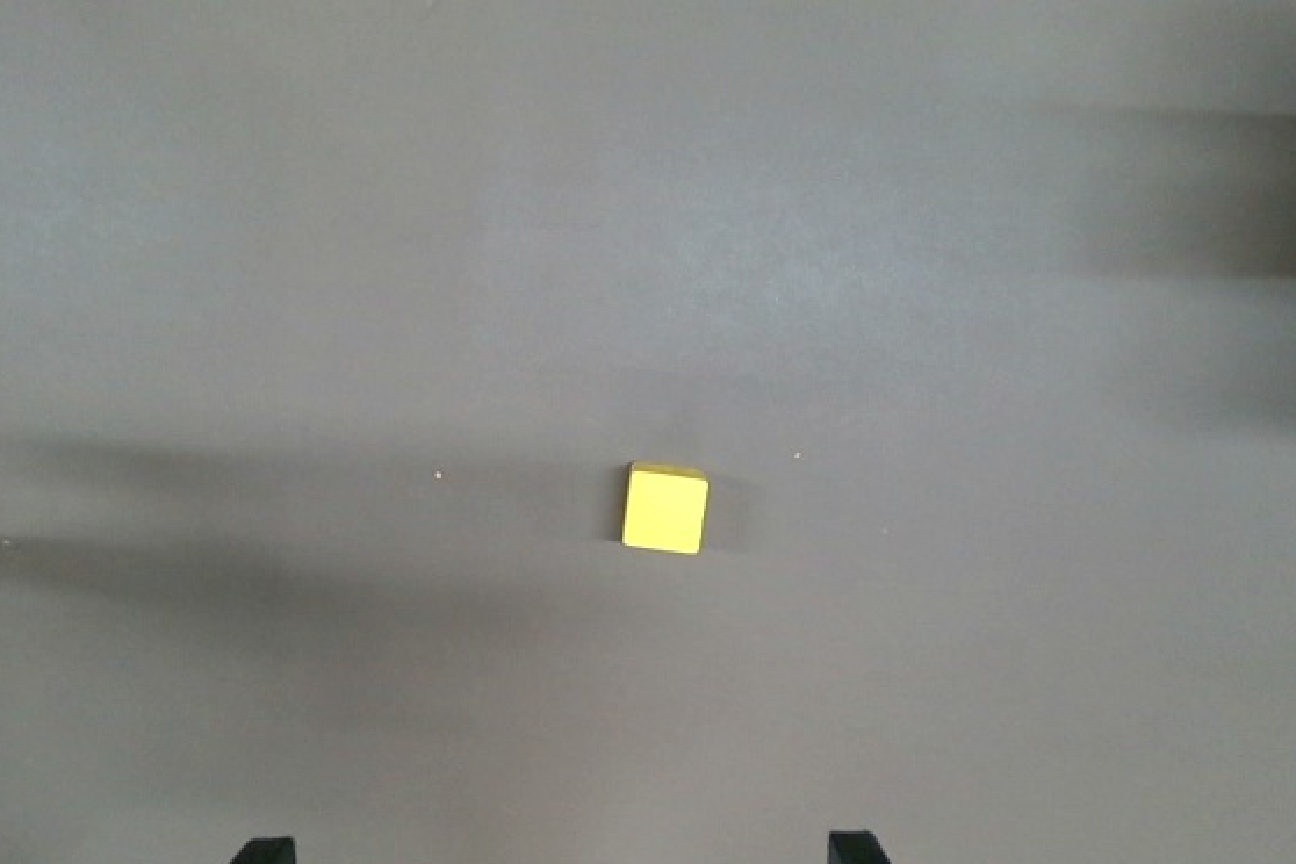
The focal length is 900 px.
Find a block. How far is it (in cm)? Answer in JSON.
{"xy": [665, 512], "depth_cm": 56.8}
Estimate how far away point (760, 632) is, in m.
0.64
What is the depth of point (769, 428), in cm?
60.4
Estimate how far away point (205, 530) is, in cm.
62.9
